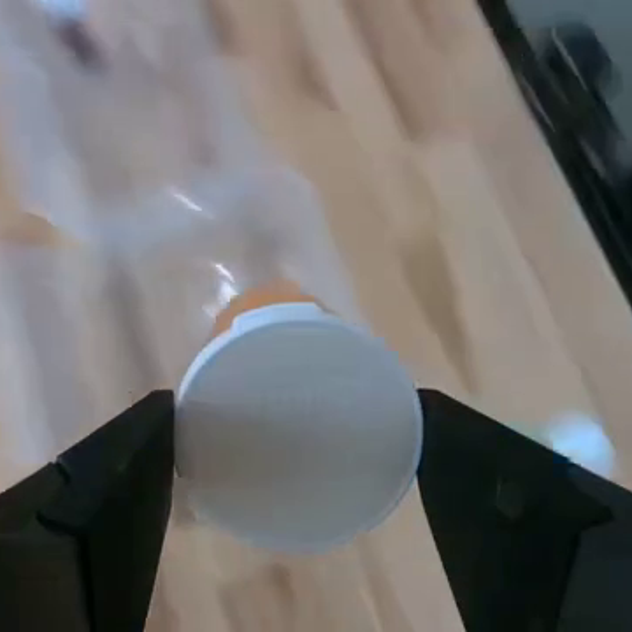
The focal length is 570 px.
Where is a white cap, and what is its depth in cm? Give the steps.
Location: (295, 430)
Opposite edges: (187, 373), (405, 494)
Size in the image = sqrt((405 - 187)**2 + (494 - 373)**2) = 249 px
True size ~ 4.4 cm
Distance = focal length * true size / size in the image = 570 * 4.4 / 249 = 10.1 cm
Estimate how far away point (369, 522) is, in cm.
10.1
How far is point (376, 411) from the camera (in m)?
0.097
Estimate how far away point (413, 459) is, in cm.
9.8
